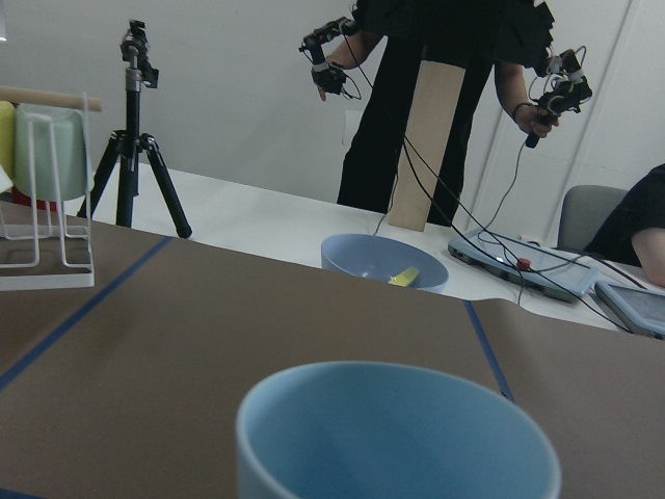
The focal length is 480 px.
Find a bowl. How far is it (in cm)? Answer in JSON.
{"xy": [361, 255], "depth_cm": 79.7}
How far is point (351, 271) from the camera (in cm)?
77.9
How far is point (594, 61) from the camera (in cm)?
224.8
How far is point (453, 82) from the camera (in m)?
1.089
